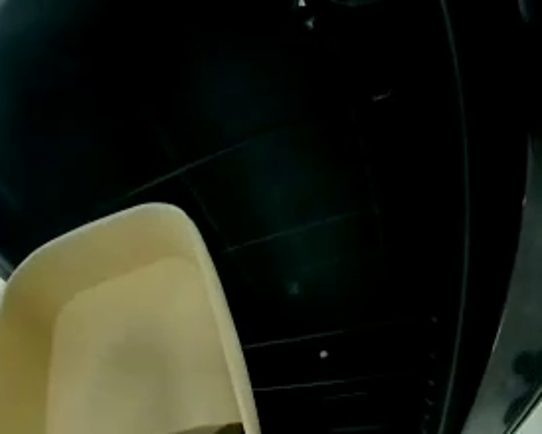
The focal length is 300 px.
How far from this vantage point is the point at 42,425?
4.35 inches

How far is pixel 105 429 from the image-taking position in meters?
0.113

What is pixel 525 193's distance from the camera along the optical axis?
3.99 inches

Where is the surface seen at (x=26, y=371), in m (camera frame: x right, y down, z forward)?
(-0.133, 0.078, 0.118)

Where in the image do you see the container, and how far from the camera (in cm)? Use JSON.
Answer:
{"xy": [113, 369], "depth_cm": 13.0}

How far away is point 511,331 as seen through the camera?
138 mm

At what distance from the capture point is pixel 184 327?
14.1 cm

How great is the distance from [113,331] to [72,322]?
0.094 ft

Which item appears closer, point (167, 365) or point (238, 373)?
point (238, 373)

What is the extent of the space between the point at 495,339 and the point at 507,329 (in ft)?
0.039

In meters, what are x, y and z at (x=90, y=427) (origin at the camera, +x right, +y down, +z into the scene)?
(-0.093, 0.104, 0.113)

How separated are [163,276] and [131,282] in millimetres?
21

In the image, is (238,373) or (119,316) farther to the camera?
(119,316)

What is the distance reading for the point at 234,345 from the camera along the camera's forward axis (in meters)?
0.104

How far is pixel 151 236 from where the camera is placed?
0.511ft

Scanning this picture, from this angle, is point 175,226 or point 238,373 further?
point 175,226

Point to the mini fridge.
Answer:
(408, 129)

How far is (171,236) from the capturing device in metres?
0.155

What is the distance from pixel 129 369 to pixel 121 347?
0.013m
